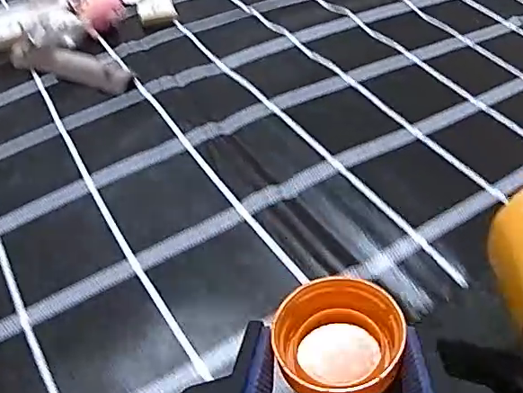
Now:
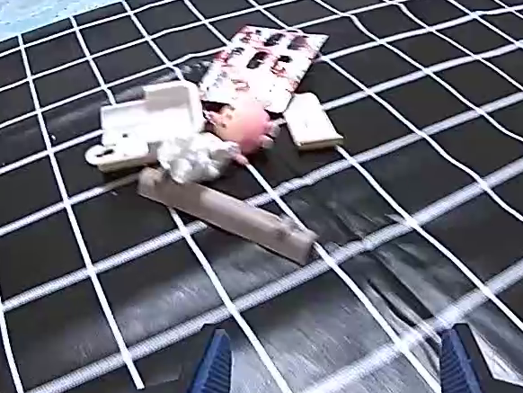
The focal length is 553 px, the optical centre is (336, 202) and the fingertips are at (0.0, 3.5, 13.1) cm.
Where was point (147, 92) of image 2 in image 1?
out of view
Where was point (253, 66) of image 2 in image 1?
out of view
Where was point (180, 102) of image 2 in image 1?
[54, 0]
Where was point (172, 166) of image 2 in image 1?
[32, 34]
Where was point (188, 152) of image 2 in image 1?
[44, 21]
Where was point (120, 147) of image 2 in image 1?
[5, 37]
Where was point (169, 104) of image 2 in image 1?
[46, 3]
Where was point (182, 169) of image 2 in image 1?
[39, 34]
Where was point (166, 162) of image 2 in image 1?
[29, 32]
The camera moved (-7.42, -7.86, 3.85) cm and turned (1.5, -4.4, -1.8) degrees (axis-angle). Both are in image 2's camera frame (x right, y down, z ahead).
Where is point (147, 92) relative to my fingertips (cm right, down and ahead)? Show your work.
Same point in image 1: out of view, so can't triangulate
Depth ≈ 30.1 cm
Right of the camera ≈ -10.9 cm
Down from the camera ≈ -6.4 cm
Offset = (right, down, depth) - fingertips = (-10.9, -6.4, 30.1) - (0.0, 3.5, 13.1) = (-10.9, -9.9, 17.0) cm
If I closed now, would that point be between the fingertips? no
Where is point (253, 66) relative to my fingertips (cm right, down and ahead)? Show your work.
Same point in image 1: out of view, so can't triangulate
Depth ≈ 34.1 cm
Right of the camera ≈ -5.2 cm
Down from the camera ≈ -8.7 cm
Offset = (right, down, depth) - fingertips = (-5.2, -8.7, 34.1) - (0.0, 3.5, 13.1) = (-5.2, -12.2, 21.0) cm
If I closed now, would that point be between the fingertips? no
